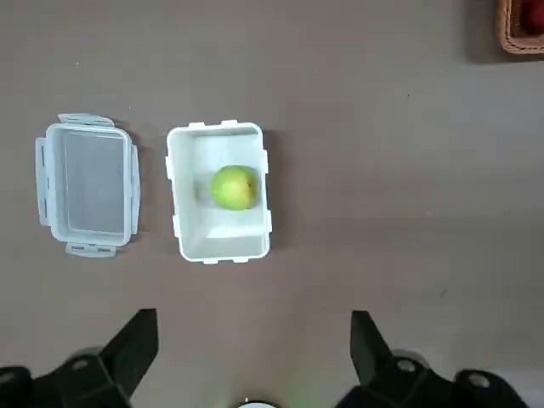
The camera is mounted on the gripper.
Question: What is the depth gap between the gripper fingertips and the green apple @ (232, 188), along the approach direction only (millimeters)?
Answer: 414mm.

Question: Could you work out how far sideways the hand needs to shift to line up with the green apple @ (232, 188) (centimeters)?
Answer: Left by 6.9cm.

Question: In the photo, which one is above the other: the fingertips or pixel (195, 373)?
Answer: The fingertips.

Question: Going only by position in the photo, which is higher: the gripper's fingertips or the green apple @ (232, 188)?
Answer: The green apple @ (232, 188).

